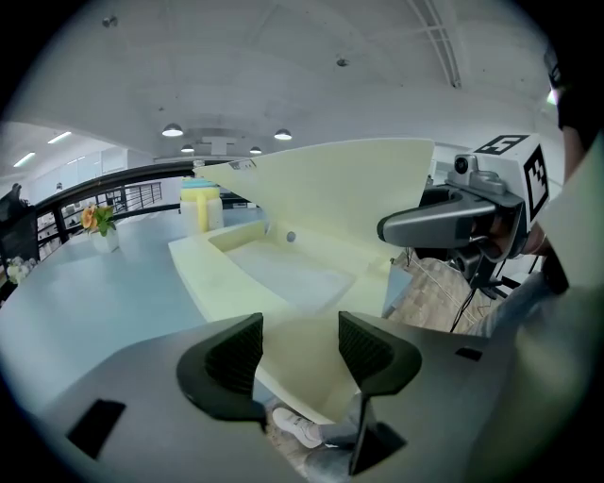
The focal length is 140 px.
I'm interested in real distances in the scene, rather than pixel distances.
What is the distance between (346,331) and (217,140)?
6.590 metres

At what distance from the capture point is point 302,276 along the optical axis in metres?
0.236

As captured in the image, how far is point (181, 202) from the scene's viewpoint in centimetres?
30.5

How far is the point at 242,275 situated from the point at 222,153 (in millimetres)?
6813

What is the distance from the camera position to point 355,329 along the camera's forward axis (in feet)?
0.239

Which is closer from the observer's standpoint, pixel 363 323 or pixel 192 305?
pixel 363 323

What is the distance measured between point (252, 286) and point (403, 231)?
13.9 centimetres

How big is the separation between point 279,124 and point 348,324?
532.9 centimetres

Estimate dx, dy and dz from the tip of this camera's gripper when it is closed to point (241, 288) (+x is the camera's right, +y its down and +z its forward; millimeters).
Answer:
(-64, -12, 14)

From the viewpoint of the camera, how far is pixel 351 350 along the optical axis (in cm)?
7.3

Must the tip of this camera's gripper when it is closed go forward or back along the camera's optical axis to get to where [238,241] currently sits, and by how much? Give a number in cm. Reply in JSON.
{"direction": "forward", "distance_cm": 19.6}

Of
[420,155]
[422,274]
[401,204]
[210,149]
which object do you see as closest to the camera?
[420,155]

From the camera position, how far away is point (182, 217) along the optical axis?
320 mm

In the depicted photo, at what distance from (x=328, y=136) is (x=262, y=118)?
2.151 metres

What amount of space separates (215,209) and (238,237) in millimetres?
127

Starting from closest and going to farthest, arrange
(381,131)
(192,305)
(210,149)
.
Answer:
(192,305) → (381,131) → (210,149)

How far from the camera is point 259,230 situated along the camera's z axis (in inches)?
14.17

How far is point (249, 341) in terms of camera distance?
7.2cm

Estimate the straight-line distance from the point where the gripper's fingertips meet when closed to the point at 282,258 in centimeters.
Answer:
19.0

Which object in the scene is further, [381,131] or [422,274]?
[381,131]

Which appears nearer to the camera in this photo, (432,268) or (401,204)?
(401,204)

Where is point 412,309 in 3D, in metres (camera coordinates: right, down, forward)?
(1.104, 0.659, 1.126)

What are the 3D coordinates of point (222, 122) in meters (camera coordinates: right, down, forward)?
(-2.660, -4.091, 3.537)

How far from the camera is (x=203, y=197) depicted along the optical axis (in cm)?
28.1

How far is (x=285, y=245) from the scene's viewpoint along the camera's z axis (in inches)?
13.12

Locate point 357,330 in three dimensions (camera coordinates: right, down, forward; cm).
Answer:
(3.2, 4.9, 7.1)

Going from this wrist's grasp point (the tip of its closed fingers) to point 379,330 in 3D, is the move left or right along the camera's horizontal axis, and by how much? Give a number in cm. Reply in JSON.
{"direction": "right", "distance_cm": 3.1}
